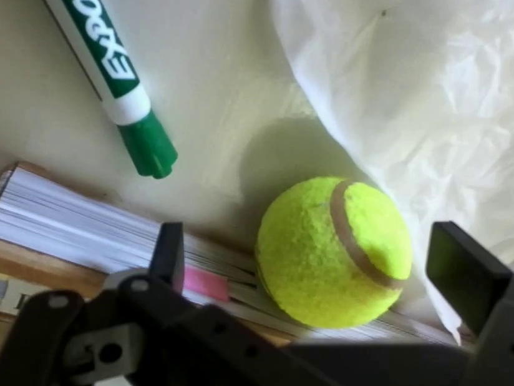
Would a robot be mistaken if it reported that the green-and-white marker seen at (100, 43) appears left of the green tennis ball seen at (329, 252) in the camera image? no
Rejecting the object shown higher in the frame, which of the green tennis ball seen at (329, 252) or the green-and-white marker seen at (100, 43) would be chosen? the green tennis ball
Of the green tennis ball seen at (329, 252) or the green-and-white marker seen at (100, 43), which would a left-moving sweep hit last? the green-and-white marker
